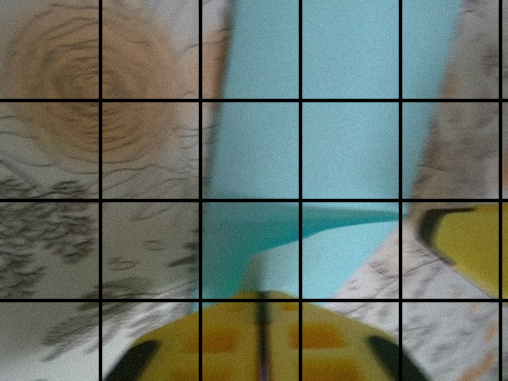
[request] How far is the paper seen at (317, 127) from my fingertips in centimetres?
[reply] 6.6 centimetres
